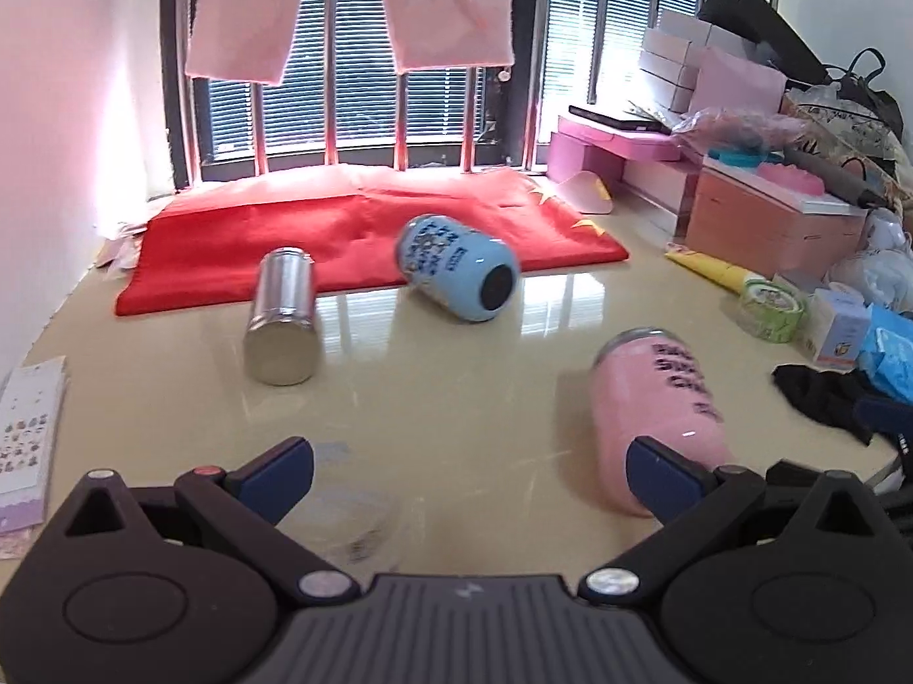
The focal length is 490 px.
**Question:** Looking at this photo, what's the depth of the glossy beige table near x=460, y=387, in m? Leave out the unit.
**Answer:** 0.401

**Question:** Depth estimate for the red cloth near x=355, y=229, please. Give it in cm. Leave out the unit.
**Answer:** 63.4

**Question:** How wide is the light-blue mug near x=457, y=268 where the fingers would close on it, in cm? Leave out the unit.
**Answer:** 8.0

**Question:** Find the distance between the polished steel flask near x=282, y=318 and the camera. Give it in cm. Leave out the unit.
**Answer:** 36.6

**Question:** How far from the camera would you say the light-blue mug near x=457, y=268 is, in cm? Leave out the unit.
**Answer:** 44.7

